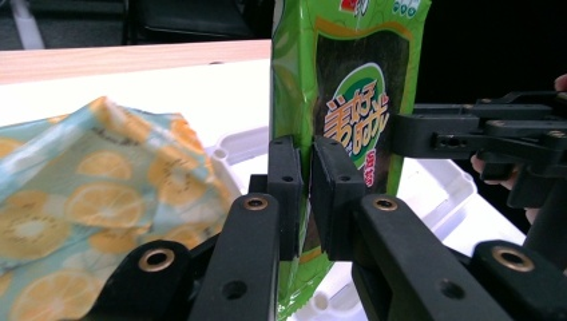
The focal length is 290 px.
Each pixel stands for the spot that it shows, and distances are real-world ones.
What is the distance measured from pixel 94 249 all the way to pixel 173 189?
78 millimetres

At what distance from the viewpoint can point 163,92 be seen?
14.73 inches

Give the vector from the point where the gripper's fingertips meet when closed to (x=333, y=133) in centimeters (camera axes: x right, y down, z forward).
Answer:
(1.3, -1.4, 1.9)

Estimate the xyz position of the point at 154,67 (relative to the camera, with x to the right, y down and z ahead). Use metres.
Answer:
(-0.193, -0.139, 0.431)

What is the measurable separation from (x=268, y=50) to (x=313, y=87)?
1.697 feet

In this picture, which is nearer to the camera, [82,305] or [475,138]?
[475,138]

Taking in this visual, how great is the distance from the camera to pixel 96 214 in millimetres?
209

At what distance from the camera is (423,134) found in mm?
150

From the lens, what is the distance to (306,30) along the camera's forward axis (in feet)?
0.316

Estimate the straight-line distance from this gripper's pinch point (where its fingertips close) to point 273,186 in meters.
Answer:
0.034

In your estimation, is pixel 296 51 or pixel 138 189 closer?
pixel 296 51

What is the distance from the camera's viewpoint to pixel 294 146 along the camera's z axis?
0.352ft

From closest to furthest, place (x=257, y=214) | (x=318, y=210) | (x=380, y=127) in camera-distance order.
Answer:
(x=257, y=214) < (x=318, y=210) < (x=380, y=127)

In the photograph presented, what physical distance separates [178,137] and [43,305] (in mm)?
159

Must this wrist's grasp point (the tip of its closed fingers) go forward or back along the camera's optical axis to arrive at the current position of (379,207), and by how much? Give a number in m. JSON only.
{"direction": "back", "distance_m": 0.041}

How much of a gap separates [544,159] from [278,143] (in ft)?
0.400

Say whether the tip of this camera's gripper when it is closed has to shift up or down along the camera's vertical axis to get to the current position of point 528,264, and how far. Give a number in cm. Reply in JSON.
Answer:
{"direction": "down", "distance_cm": 1.7}

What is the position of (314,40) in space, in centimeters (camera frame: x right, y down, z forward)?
(1.1, -4.2, 10.1)

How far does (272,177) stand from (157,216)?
0.164 metres

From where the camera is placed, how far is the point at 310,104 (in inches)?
4.12

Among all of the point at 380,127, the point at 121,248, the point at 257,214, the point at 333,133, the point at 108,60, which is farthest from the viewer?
the point at 108,60

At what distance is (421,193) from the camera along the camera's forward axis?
0.406 m

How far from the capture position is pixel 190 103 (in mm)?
378

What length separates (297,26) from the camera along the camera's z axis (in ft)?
0.313

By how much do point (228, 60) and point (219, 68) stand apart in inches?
2.55

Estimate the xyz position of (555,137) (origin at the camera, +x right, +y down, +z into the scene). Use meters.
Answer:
(0.122, -0.011, 0.129)

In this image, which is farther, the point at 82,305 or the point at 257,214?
the point at 82,305
